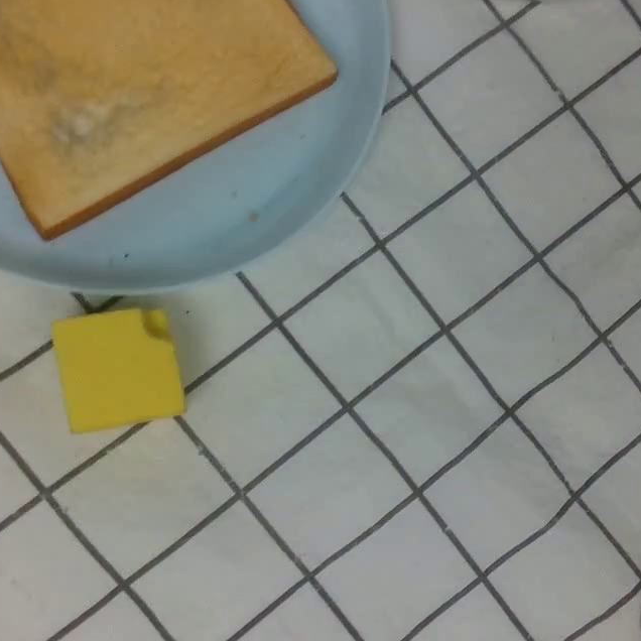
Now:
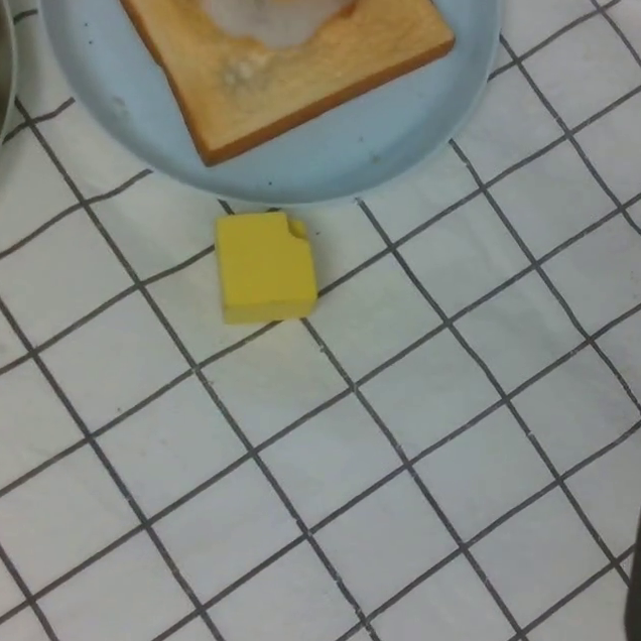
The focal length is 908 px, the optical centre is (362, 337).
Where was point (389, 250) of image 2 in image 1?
[274, 325]
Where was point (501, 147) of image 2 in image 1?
[399, 195]
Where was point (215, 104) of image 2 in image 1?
[46, 169]
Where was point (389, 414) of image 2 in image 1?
[284, 522]
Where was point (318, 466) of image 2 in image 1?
[204, 591]
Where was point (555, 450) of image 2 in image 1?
[476, 543]
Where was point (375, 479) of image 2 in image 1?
[271, 598]
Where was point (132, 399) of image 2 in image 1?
out of view
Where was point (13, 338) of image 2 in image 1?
out of view
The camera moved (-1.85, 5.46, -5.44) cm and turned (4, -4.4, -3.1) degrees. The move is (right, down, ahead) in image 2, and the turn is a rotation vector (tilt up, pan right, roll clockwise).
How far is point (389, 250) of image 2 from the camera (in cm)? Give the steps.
Same point in image 1: (274, 325)
Lens distortion: small
With the camera's turn undone = (274, 325) rotated by (-4, 4.4, 3.1) degrees = (343, 386)
Shift in y = 386 - 250 = 136 px
Pixels from centre = 386 - 337 = 49 px
Depth = (focal length * move down - pixels from centre * move ahead) / shift = (908 * 5.46 - 49 * (-5.44)) / 136 = (4957.68 - (-266.56)) / 136 = 5224.24 / 136 = 38.4 cm
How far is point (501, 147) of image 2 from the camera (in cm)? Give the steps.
Same point in image 1: (399, 195)
Lens distortion: small
With the camera's turn undone = (399, 195) rotated by (-4, 4.4, 3.1) degrees = (475, 263)
Shift in y = 263 - 147 = 116 px
Pixels from centre = 263 - 337 = -74 px
Depth = (focal length * move down - pixels from centre * move ahead) / shift = (908 * 5.46 - (-74) * (-5.44)) / 116 = (4957.68 - 402.56) / 116 = 4555.12 / 116 = 39.3 cm
